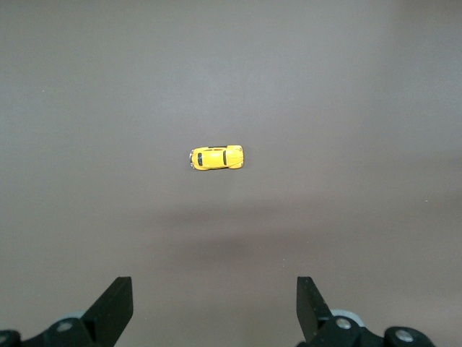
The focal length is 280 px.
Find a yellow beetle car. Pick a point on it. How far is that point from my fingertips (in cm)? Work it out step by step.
Where the fingertips would meet: at (215, 282), depth ≈ 16.4 cm
Yellow beetle car: at (219, 157), depth ≈ 56.2 cm
Forward = object depth - fingertip depth = 56.2 - 16.4 = 39.8 cm
Right of the fingertips ≈ -1.8 cm
Down from the fingertips ≈ -10.1 cm
Straight-line distance = √(forward² + right² + down²) = √(39.8² + (-1.8)² + (-10.1)²) = 41.1 cm
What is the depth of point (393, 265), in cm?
63.3
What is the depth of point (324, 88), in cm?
57.2
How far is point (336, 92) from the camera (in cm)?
57.4
